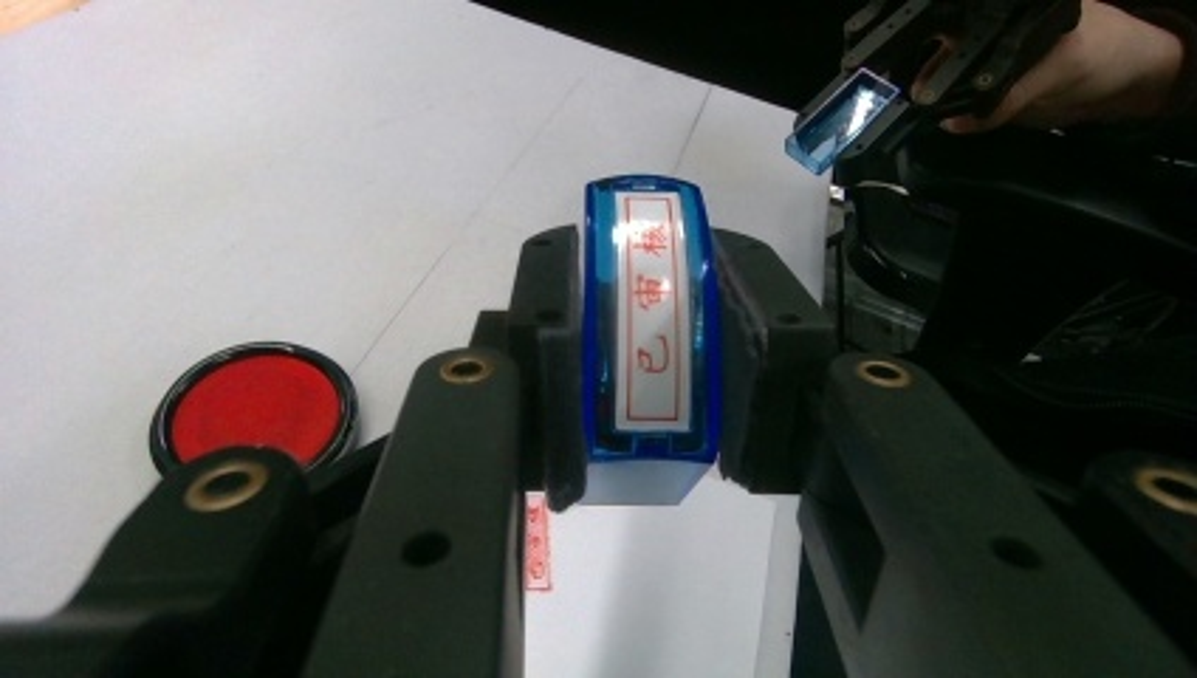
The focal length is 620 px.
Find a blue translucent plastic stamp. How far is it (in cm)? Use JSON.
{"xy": [650, 303], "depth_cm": 10.1}
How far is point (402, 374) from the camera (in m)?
0.26
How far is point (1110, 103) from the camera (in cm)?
31.0
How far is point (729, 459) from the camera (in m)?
0.10
